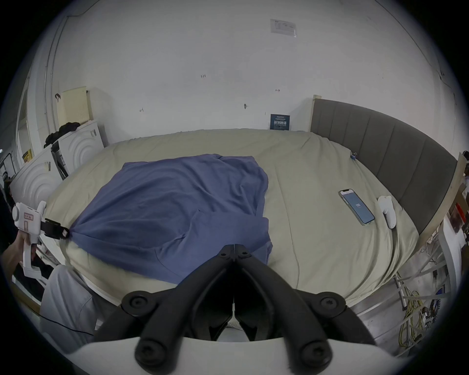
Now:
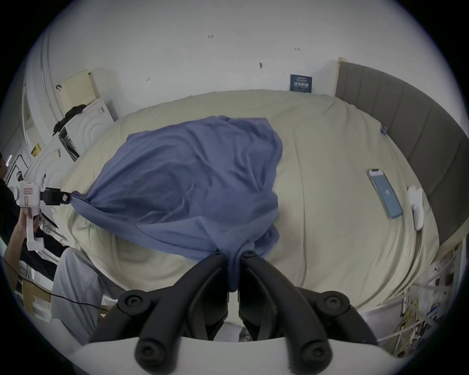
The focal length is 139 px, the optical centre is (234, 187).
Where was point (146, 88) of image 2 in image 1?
[139, 118]
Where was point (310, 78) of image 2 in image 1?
[288, 117]
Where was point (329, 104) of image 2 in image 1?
[305, 140]
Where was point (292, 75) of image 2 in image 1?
[272, 115]
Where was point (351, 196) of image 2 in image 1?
[326, 213]
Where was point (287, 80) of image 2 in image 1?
[268, 120]
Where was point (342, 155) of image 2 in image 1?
[316, 182]
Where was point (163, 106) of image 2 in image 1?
[155, 139]
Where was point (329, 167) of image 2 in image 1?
[306, 193]
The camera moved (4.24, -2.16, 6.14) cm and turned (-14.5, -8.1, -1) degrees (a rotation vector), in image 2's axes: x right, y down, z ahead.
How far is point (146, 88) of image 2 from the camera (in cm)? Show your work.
Same point in image 1: (139, 118)
Lens distortion: too large to triangulate
Depth ≈ 89.3 cm
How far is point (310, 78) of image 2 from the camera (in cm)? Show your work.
Same point in image 1: (288, 117)
Lens distortion: too large to triangulate
Depth ≈ 73.2 cm
